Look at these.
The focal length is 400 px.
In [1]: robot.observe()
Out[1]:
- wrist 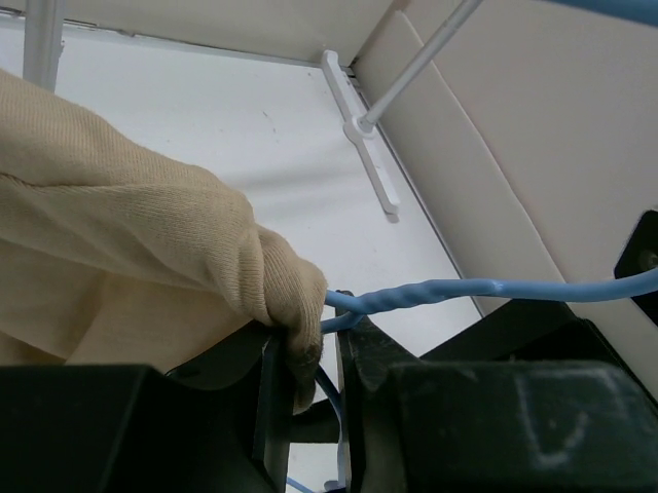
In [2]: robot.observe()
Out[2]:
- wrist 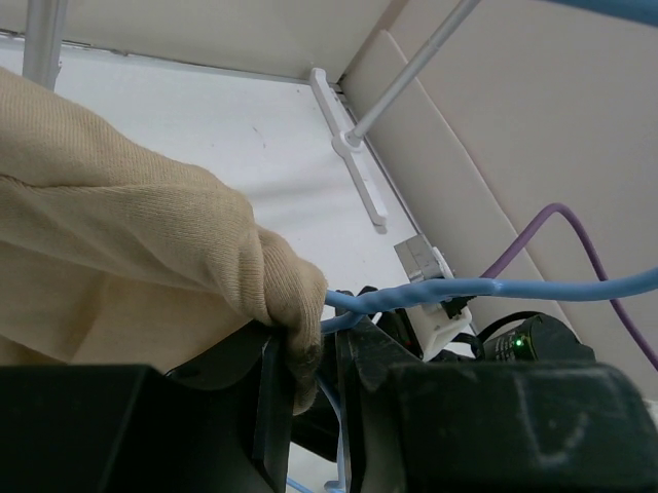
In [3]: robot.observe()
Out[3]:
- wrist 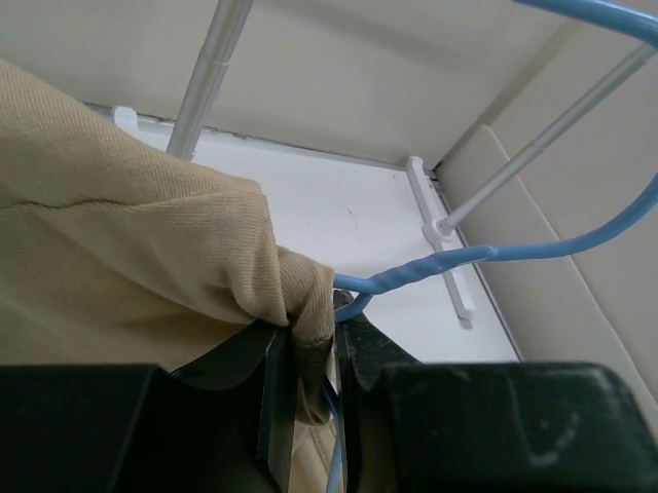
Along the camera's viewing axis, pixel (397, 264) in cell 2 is 28 in out.
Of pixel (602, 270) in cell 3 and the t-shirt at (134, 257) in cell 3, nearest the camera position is the t-shirt at (134, 257) in cell 3.
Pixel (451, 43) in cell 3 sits 26 in from the camera.
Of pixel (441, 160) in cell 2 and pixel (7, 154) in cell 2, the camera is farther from pixel (441, 160) in cell 2.
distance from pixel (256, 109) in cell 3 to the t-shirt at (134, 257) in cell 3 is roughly 23 in
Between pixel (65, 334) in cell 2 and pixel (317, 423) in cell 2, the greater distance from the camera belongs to pixel (317, 423) in cell 2.
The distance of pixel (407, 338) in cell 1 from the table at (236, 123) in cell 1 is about 16 in.
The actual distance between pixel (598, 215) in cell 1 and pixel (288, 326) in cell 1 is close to 27 in.
